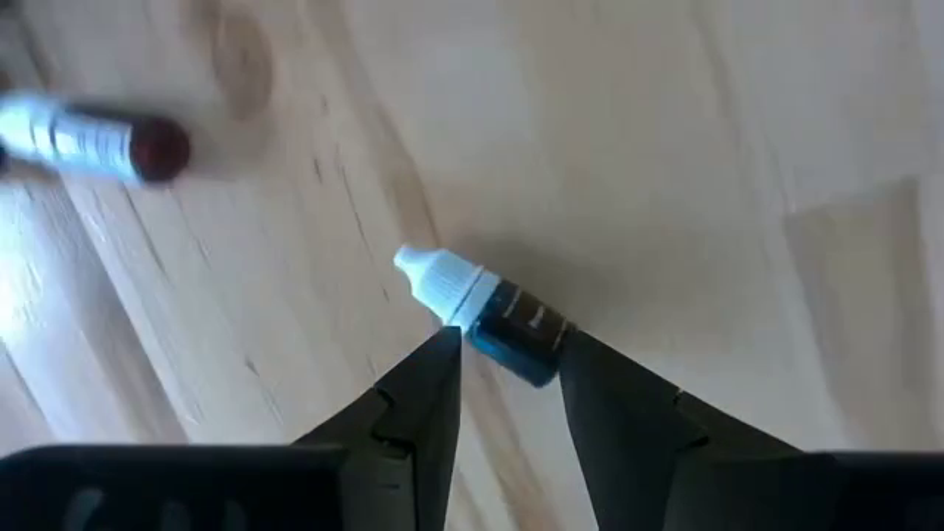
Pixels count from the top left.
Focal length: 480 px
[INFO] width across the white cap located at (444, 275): 0.5 inches
